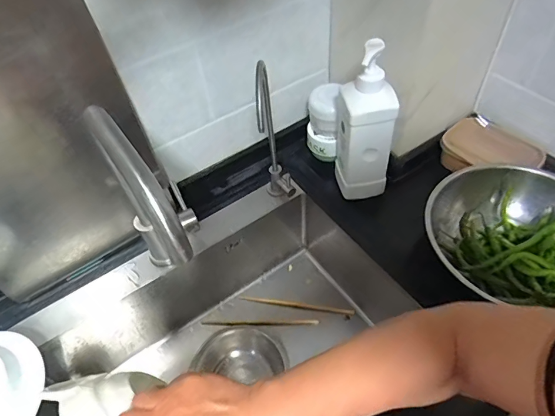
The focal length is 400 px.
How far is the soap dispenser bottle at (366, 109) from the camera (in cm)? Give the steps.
Edges: (370, 38), (364, 198)
Actual size: about 26.1 cm
Size in pixels = sqrt((370 - 364)^2 + (198 - 38)^2) = 160 px
Depth = focal length * actual size / size in pixels = 400 * 26.1 / 160 = 65.2 cm
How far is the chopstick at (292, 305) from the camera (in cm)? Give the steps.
Edges: (240, 297), (354, 313)
Actual size: about 23.3 cm
Size in pixels = sqrt((354 - 240)^2 + (313 - 297)^2) = 115 px
Depth = focal length * actual size / size in pixels = 400 * 23.3 / 115 = 81.0 cm
